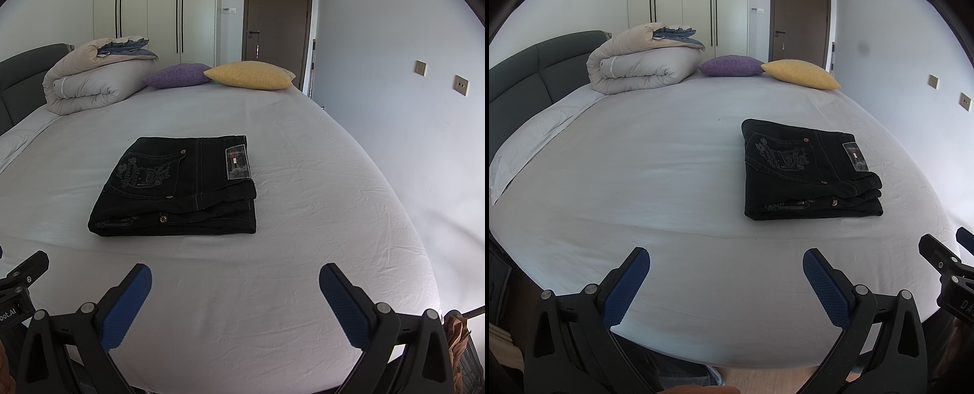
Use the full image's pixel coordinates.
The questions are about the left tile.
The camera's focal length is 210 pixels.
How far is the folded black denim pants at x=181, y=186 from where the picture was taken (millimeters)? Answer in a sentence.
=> Measured from the camera, the folded black denim pants at x=181, y=186 is 287 millimeters away.
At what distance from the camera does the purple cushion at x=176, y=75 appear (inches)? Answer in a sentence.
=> Relative to the camera, the purple cushion at x=176, y=75 sits at a depth of 38.9 inches.
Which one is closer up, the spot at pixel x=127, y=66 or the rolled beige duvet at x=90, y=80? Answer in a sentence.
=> From the camera's viewpoint, the closer of the spot at pixel x=127, y=66 and the rolled beige duvet at x=90, y=80 is the rolled beige duvet at x=90, y=80.
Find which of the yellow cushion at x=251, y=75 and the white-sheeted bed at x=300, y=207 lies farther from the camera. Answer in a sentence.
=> Between the yellow cushion at x=251, y=75 and the white-sheeted bed at x=300, y=207, the greater distance from the camera belongs to the yellow cushion.
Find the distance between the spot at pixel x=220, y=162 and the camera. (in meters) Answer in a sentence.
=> The spot at pixel x=220, y=162 appears at a camera distance of 0.329 meters.
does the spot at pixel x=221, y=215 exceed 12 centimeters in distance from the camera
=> Yes
